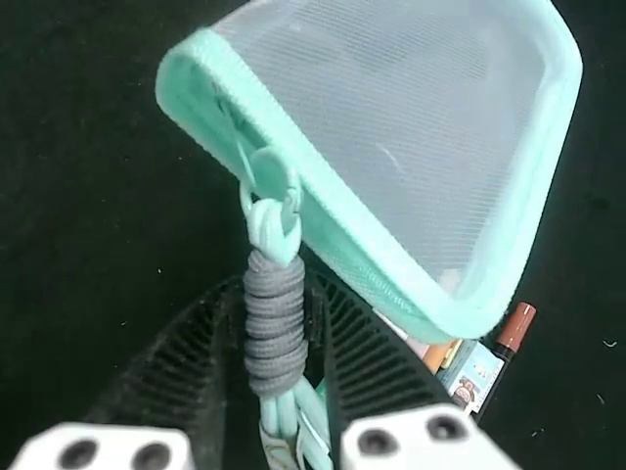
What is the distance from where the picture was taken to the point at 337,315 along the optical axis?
0.364 feet

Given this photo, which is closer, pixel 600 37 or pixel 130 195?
pixel 130 195

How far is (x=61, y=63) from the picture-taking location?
0.195m

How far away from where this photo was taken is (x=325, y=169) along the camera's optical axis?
0.401ft

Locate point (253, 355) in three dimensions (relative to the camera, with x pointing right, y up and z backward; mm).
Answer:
(-15, -35, -122)

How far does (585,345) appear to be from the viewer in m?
0.237

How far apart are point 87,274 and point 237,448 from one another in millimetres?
98

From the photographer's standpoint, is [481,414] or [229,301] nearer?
[229,301]

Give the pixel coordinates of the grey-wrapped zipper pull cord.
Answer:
(272, 338)

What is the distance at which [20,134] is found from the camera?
0.614 ft

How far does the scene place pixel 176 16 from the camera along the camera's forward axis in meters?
0.210

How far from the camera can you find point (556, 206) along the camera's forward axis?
0.244m

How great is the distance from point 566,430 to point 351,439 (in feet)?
0.685

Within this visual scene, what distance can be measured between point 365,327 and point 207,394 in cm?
3.9

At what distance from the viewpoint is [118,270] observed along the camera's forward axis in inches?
7.49

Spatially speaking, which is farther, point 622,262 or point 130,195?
point 622,262

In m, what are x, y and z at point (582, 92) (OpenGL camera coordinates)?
(0.160, 0.080, -0.259)

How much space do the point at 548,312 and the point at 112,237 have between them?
218 mm
